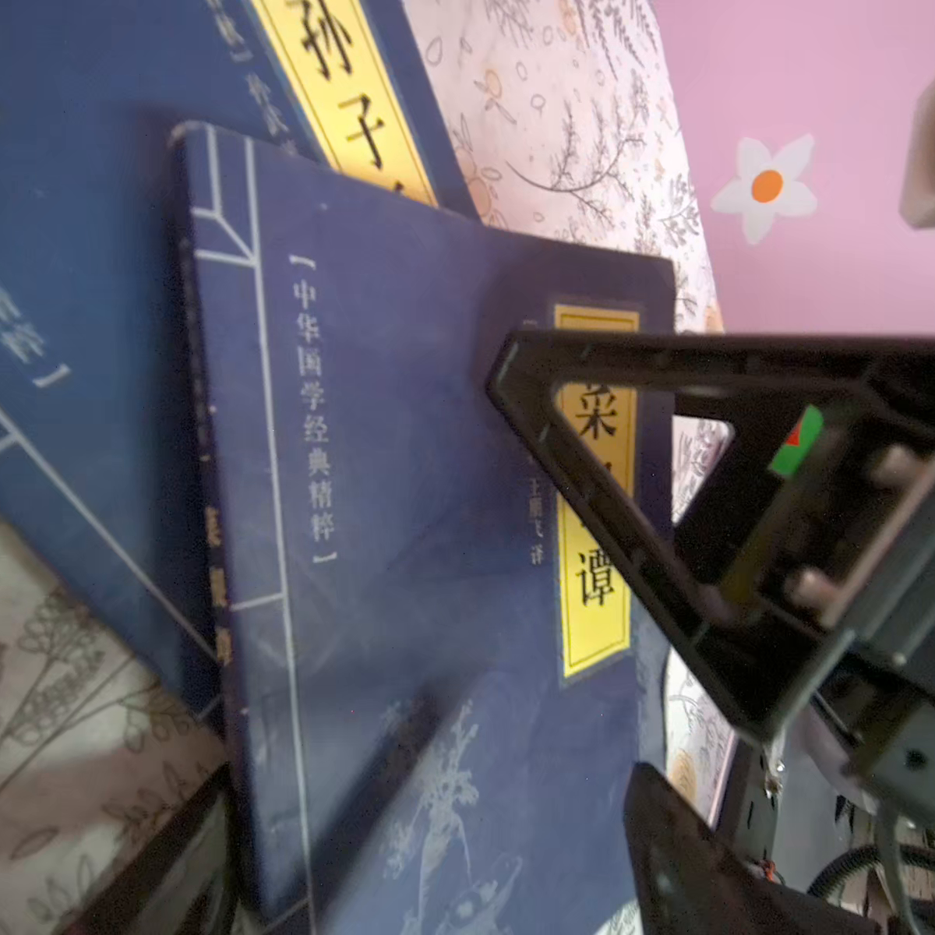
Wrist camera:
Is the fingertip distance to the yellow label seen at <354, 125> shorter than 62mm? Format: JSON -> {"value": false}
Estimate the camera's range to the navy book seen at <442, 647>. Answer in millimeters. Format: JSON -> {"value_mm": 106}
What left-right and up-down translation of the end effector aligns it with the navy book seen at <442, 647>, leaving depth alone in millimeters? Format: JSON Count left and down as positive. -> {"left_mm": -2, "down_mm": -14}
